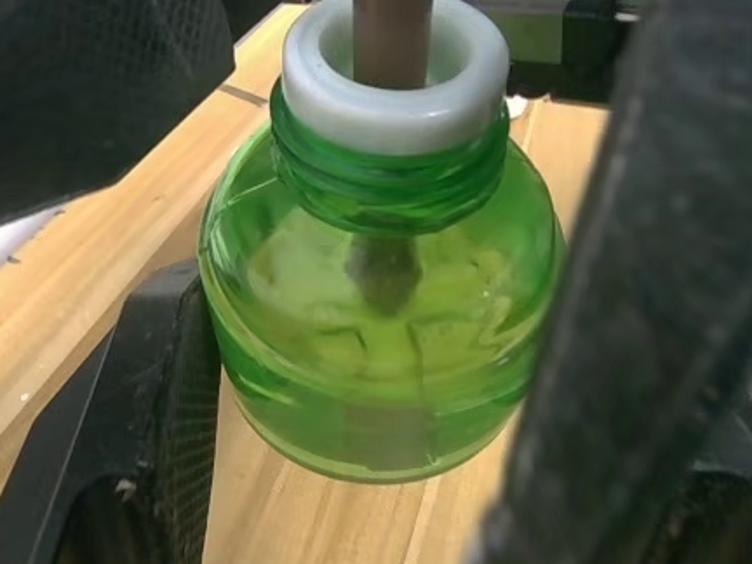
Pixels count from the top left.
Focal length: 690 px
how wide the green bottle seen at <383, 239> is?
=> roughly 3.8 centimetres
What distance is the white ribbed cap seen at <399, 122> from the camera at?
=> roughly 5.6 centimetres
